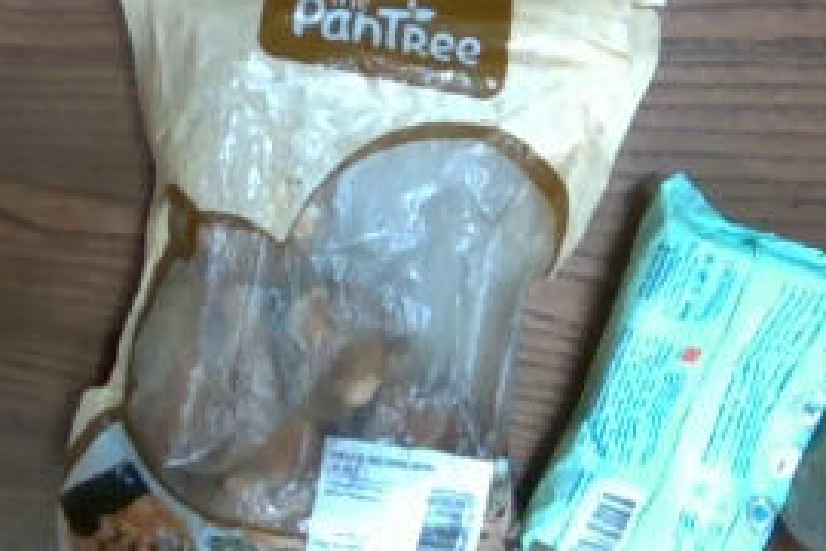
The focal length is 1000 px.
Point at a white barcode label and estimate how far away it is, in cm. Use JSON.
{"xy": [402, 497], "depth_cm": 28.5}
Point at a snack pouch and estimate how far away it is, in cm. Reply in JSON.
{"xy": [396, 38], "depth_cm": 27.5}
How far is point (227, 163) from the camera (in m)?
0.273
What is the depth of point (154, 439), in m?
0.289
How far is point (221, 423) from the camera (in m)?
0.285
